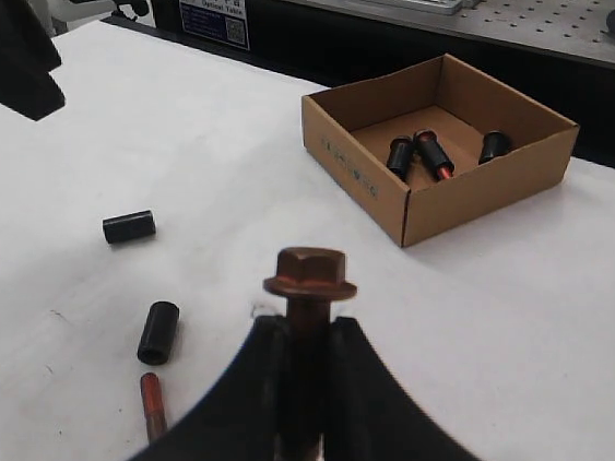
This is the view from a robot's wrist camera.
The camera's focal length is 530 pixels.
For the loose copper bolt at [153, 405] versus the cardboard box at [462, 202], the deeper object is the cardboard box.
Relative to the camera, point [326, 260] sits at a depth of 10.9 cm.
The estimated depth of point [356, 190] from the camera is 39.3 cm.
